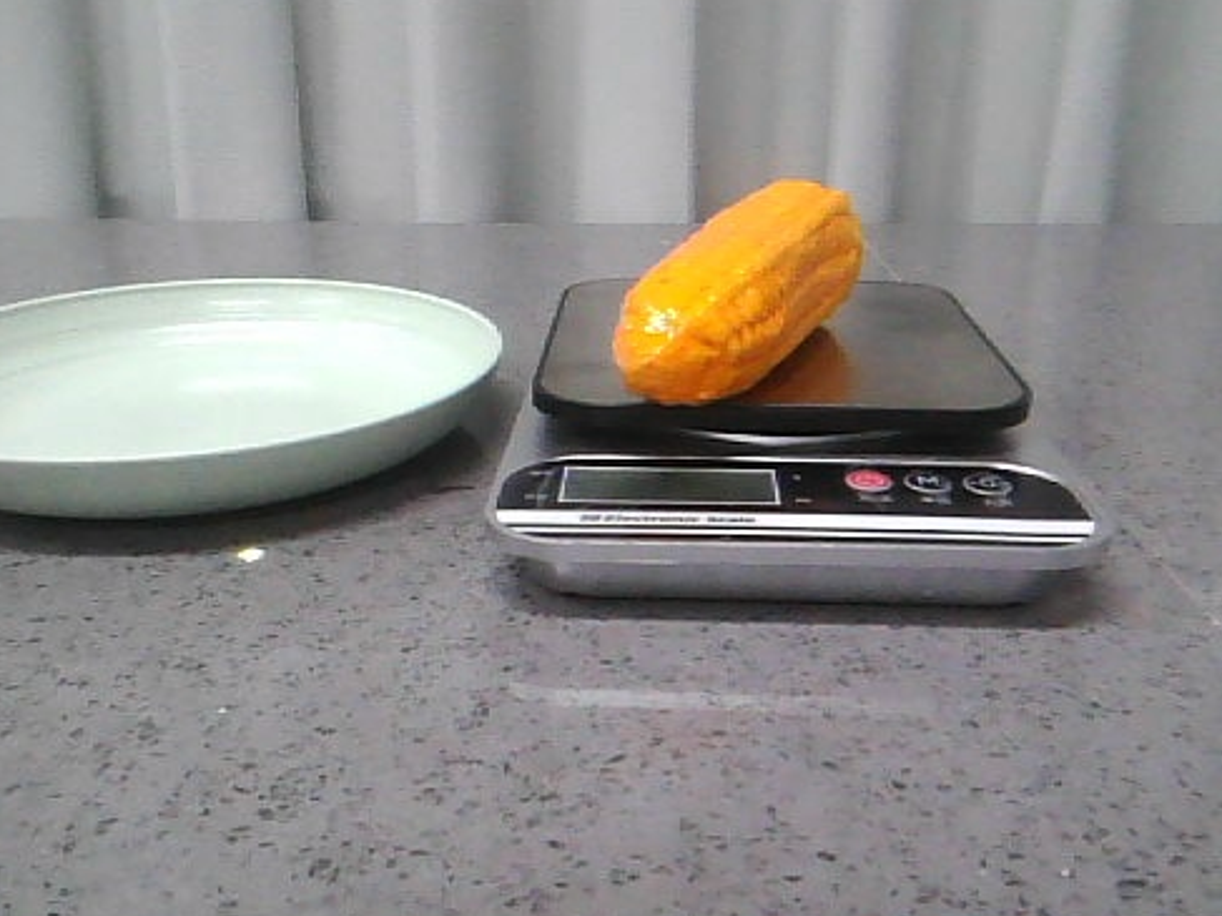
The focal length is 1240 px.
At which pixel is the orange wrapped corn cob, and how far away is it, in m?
(741, 284), 0.310 m
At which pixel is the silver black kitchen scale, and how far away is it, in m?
(781, 422), 0.323 m
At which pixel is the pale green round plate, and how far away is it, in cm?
(23, 405), 42.5 cm
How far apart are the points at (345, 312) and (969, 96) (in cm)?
50.8
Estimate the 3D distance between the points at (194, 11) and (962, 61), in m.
0.473
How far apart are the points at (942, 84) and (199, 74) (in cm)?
45.8
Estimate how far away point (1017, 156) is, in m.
0.807
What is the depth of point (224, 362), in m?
0.473
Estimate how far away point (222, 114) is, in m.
0.739
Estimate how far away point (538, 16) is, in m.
0.791
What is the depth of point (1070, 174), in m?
0.751
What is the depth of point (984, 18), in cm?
79.0
